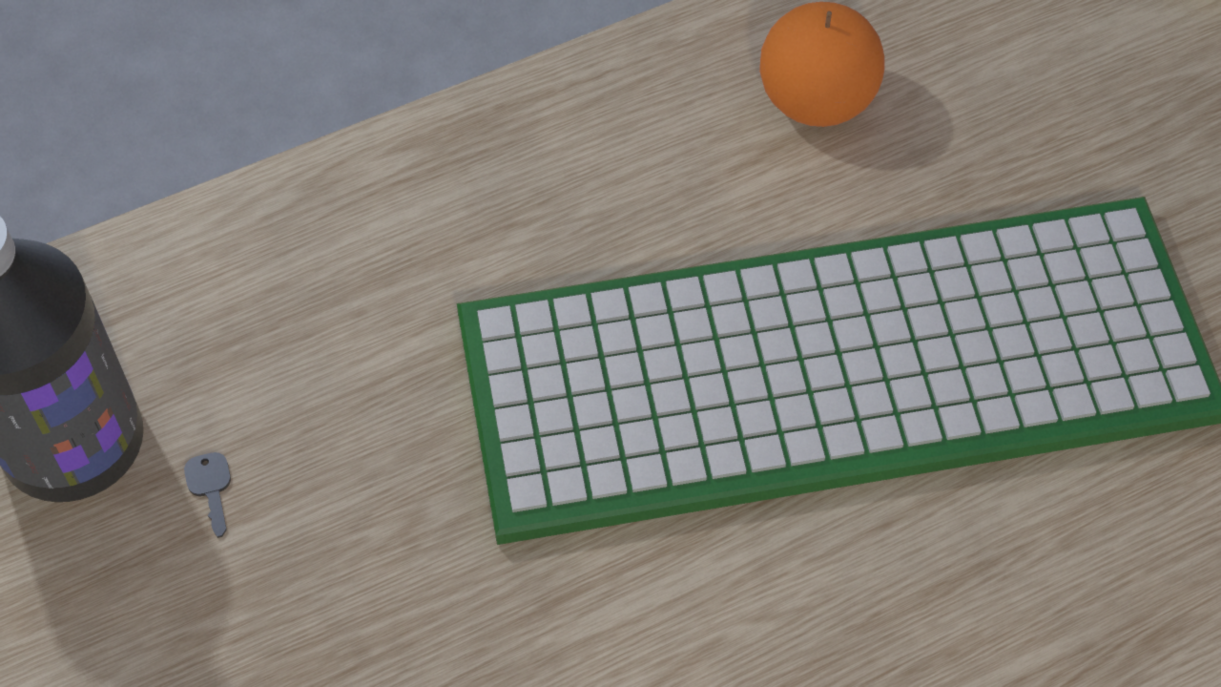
[INFO] the keyboard at pixel [831, 367] distance from viewpoint: 0.93 metres
[INFO] the key at pixel [210, 485] distance from viewpoint: 0.91 metres
[INFO] the spot at [651, 277] distance from viewpoint: 0.96 metres
